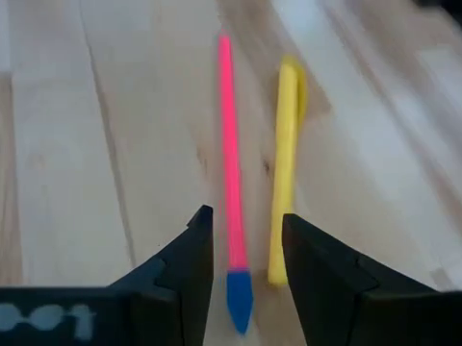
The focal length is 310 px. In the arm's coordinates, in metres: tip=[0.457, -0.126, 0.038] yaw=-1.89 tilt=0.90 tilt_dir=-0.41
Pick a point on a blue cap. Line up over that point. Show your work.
Blue cap: at (238, 298)
Spot straight below the gripper: (237, 260)
Offset right in the image ≈ -0.001 m
Offset up in the image ≈ -0.017 m
Image right, in the arm's axes = (cos(yaw), sin(yaw)) = (cos(-1.89), sin(-1.89)) = (-0.314, -0.949)
Image up, in the arm's axes = (-sin(yaw), cos(yaw)) = (0.949, -0.314)
Move = offset right * image right + offset up * image up = -0.001 * (-0.314, -0.949) + (-0.017) * (0.949, -0.314) = (-0.016, 0.006) m
Target = tip + move = (0.457, -0.126) + (-0.016, 0.006) = (0.441, -0.120) m
Length of the move = sqrt((-0.016)^2 + 0.006^2) = 0.017 m
Lined up before the move (within 0.02 m)? 0.017 < 0.02, so yes
